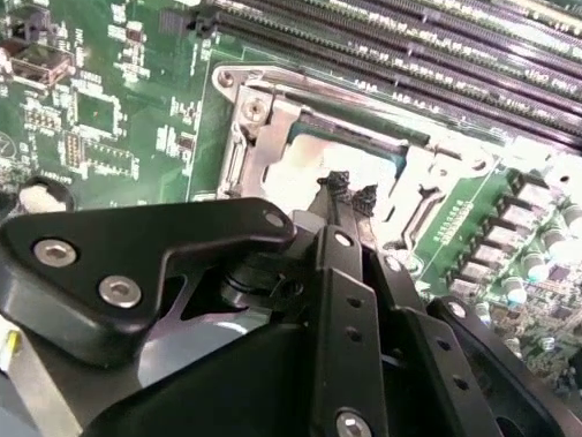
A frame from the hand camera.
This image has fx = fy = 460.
What depth would a depth sensor at the camera report for pixel (541, 385) in mm? Leave out the unit.
98
From this vantage point, how far off is pixel (219, 253) in mm? Leave out the unit.
98
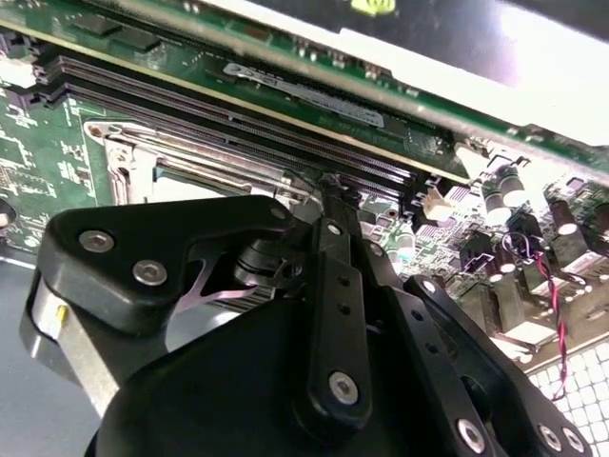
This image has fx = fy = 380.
What depth would a depth sensor at the camera report for pixel (98, 69) in mm? Leave out the unit.
127
From this vantage point, how far off is pixel (207, 131) in mm? Leave out the unit.
140
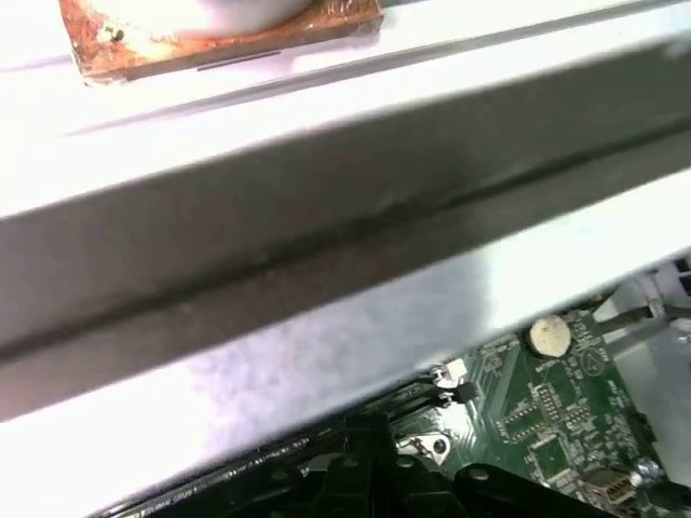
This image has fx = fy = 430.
What depth would a depth sensor at the camera report for pixel (593, 353) in mm? Leave out the unit.
198
From this vantage point, how far off is pixel (628, 325) in mm? Leave out the unit.
223
